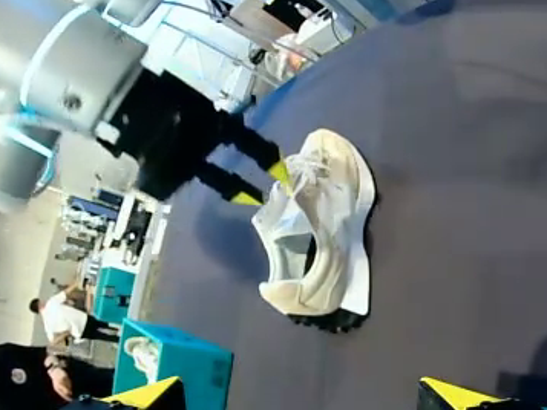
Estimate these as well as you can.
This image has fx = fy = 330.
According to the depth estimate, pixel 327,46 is 2.30 m from the camera.
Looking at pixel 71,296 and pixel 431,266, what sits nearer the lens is pixel 431,266.
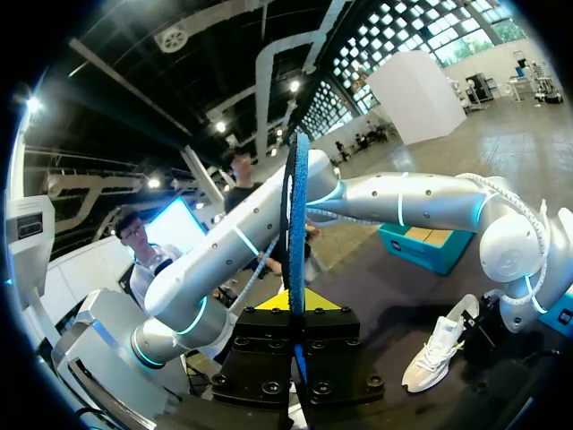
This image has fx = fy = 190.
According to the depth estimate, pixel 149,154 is 4.33 m from the camera.
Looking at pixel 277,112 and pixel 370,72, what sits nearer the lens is pixel 370,72.
